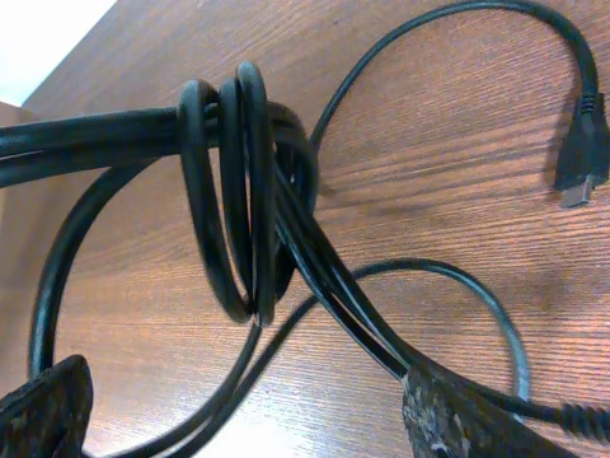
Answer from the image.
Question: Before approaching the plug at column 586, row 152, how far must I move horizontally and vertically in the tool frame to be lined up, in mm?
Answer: 148mm to the right; 27mm up

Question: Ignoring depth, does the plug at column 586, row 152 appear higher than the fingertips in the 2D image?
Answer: yes

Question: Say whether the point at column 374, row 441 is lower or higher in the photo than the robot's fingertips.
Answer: lower

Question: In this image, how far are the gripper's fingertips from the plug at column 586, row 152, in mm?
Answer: 185mm

